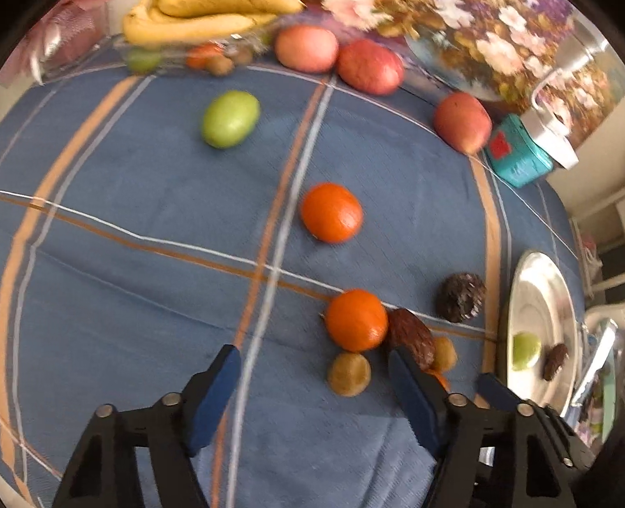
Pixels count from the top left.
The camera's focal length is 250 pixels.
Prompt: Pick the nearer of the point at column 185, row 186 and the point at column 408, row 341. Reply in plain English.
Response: It looks like the point at column 408, row 341 is nearer.

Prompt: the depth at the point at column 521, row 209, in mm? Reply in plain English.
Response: The camera is 270 millimetres from the point at column 521, row 209.

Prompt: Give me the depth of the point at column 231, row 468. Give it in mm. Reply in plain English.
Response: Roughly 103 millimetres from the viewpoint.

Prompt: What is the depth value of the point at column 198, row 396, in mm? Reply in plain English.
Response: That's 68 millimetres.

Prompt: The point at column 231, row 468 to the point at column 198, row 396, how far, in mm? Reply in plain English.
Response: Best guess: 87 millimetres.

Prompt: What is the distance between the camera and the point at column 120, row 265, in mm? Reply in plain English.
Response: Estimated at 128 millimetres.

